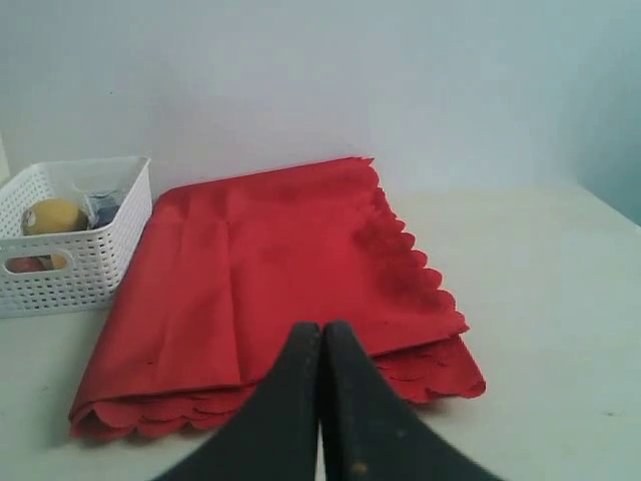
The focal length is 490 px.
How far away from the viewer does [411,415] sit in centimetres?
7.8

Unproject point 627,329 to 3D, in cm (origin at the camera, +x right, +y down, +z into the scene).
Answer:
(27.1, 9.5, 43.8)

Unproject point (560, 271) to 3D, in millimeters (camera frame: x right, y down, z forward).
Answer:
(255, 53, 524)

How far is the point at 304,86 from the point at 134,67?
211 millimetres

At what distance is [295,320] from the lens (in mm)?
443

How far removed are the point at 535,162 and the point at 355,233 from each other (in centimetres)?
31.5

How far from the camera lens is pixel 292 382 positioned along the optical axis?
8.7 cm

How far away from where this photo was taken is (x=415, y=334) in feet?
1.302

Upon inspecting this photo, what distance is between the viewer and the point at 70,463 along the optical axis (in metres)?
0.330

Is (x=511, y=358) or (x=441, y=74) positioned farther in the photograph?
(x=441, y=74)

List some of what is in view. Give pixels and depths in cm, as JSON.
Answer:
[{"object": "basket", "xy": [71, 272], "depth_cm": 46.5}, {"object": "red cloth", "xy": [271, 272], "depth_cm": 52.0}]

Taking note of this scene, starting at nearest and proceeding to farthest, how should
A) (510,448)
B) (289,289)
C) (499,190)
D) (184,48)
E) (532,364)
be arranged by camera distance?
(510,448) → (532,364) → (289,289) → (184,48) → (499,190)

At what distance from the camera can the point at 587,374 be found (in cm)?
39.1

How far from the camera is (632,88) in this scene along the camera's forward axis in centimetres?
67.2

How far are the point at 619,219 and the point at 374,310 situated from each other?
383mm

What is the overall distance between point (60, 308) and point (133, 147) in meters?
0.252

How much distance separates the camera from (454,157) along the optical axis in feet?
2.296

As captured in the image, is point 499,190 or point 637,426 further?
point 499,190
